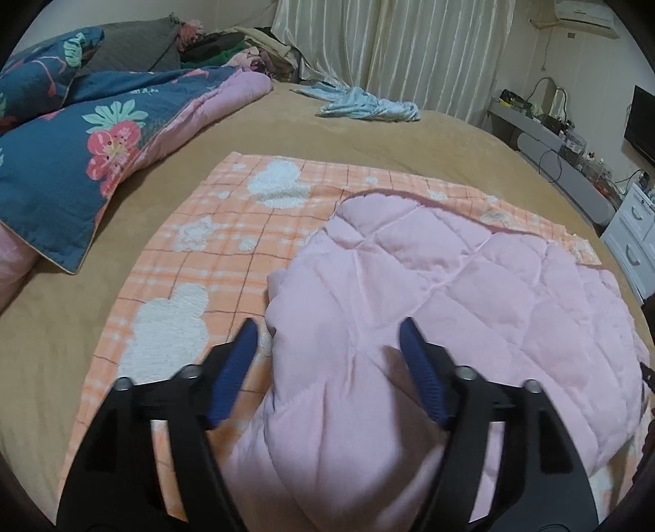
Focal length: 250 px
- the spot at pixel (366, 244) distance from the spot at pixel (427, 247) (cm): 4.9
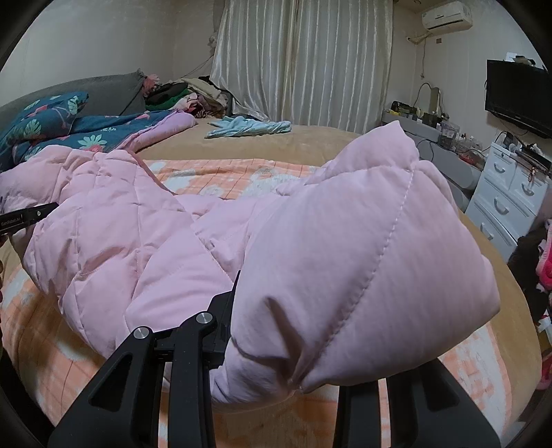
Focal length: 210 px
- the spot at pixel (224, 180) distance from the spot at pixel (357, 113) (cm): 249.4
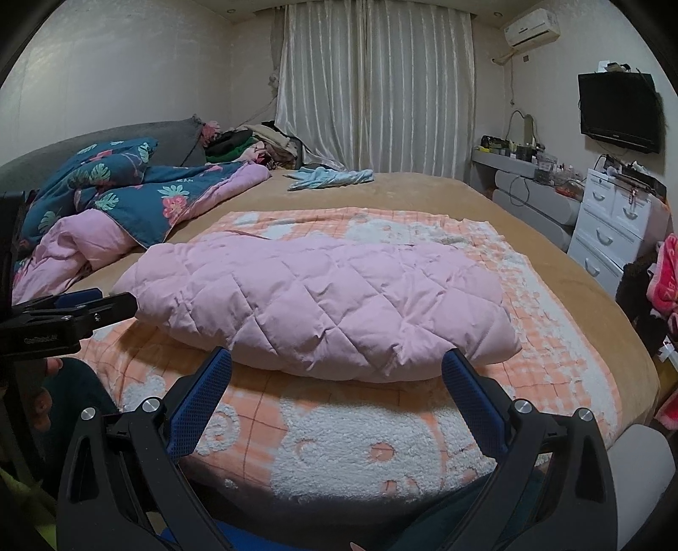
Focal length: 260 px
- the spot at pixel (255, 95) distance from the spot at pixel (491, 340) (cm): 338.6
